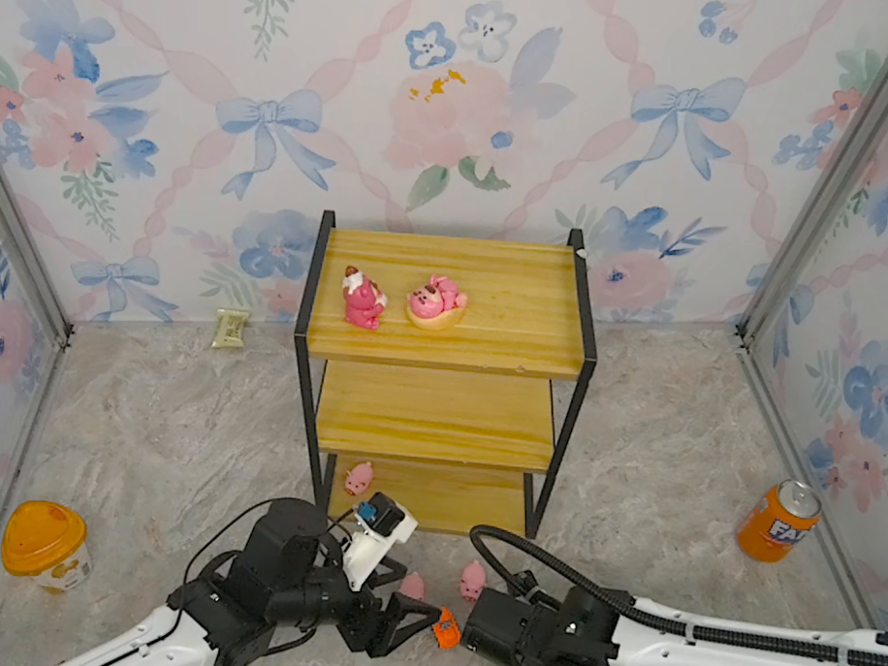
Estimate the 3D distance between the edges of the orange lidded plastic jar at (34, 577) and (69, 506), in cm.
8.9
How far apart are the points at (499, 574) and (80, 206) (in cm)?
80.1
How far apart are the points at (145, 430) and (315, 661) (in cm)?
44.1
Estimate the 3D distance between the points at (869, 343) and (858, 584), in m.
0.33
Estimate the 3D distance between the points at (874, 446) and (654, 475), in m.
0.28
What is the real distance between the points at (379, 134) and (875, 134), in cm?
64.9
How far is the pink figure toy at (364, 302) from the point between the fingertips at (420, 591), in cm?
31.8
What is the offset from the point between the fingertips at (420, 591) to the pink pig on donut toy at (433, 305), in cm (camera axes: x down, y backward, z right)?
-30.3, 5.9, 0.9
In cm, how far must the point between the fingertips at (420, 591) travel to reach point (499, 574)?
8.8
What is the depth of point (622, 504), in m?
1.01
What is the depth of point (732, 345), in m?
1.23
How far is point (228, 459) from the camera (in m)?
1.06
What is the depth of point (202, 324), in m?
1.23
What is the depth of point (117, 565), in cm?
95.7
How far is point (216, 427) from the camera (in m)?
1.10
